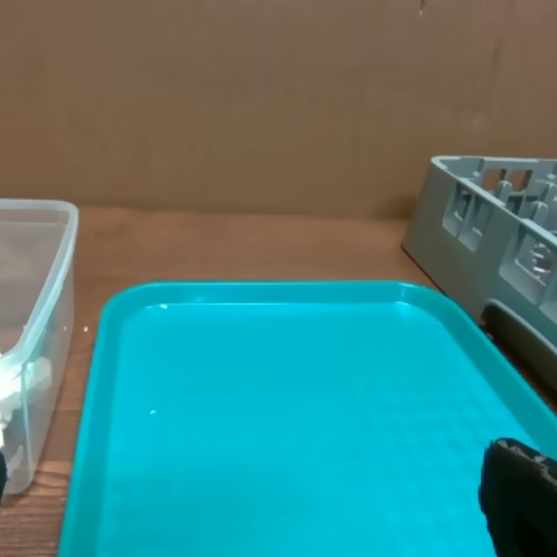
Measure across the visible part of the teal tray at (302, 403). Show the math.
Physical size ≈ 30.0 cm
Opposite edges: (82, 419), (556, 419)
Apparent size = 556 − 82 = 474 px
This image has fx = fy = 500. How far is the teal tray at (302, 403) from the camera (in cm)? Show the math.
Depth = focal length × physical size ÷ apparent size = 500 × 30.0 ÷ 474 = 31.6 cm
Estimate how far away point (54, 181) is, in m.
0.588
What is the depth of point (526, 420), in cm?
33.5
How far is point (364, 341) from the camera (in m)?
0.409
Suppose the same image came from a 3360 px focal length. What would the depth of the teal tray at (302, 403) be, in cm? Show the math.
Depth = focal length × physical size ÷ apparent size = 3360 × 30.0 ÷ 474 = 212.7 cm
